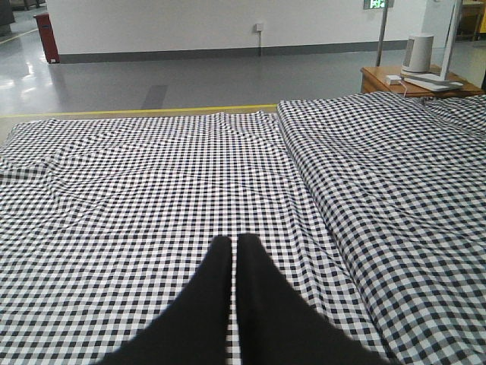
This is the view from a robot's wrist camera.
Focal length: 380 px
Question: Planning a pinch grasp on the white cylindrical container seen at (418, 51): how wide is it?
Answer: approximately 11.4 cm

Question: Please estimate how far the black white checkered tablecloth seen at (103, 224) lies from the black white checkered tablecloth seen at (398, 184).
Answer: approximately 68.8 cm

